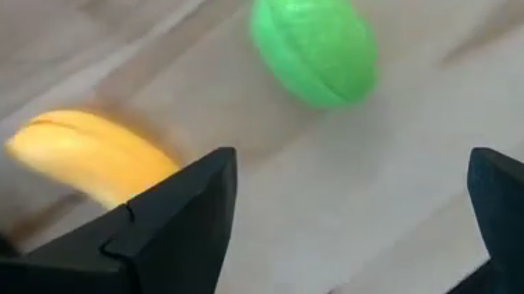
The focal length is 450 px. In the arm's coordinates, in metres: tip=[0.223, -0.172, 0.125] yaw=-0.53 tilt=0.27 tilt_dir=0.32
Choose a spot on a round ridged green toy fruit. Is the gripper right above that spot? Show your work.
Round ridged green toy fruit: at (313, 38)
Spot straight below the gripper: (302, 100)
Offset right in the picture ≈ 0.005 m
Offset up in the picture ≈ 0.029 m
Picture right, in the arm's axes = (cos(yaw), sin(yaw)) = (cos(-0.53), sin(-0.53)) = (0.863, -0.506)
Picture up, in the arm's axes = (-sin(yaw), cos(yaw)) = (0.506, 0.863)
Move = offset right × picture right + offset up × picture up = 0.005 × (0.863, -0.506) + 0.029 × (0.506, 0.863) = (0.019, 0.022) m
Goal = tip + move = (0.223, -0.172) + (0.019, 0.022) = (0.242, -0.150) m
Length of the move = √(0.019² + 0.022²) = 0.029 m
Lined up (within 0.02 m)? 0.029 ≥ 0.02, so no
